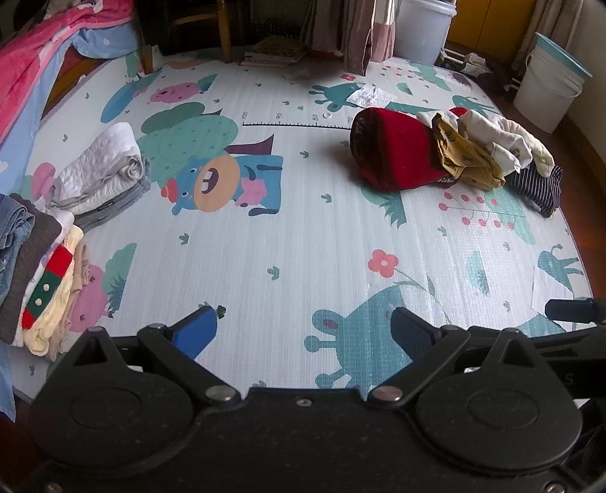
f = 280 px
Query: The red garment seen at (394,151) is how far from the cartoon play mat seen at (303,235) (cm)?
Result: Approximately 26 centimeters.
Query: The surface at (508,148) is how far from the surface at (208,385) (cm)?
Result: Approximately 72 centimeters.
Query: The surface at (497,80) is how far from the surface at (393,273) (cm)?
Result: Approximately 139 centimeters.
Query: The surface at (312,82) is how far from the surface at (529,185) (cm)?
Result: Approximately 75 centimeters.
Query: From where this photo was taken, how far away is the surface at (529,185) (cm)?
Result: Close to 60 centimeters.
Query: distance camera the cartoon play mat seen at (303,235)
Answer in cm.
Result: About 52 centimeters from the camera.
